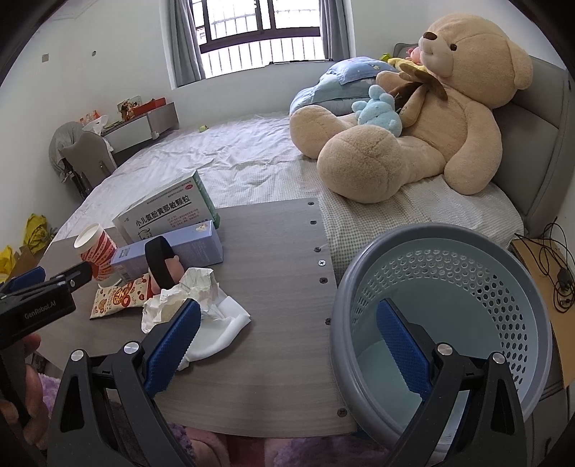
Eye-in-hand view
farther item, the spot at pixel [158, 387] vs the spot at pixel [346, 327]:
The spot at pixel [346, 327]
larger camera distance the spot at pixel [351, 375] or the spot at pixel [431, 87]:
The spot at pixel [431, 87]
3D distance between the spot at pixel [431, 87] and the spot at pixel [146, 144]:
174.7 cm
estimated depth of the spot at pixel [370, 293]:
25.5 cm
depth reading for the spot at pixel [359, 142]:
35.7 cm
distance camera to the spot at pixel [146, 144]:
126.9 cm
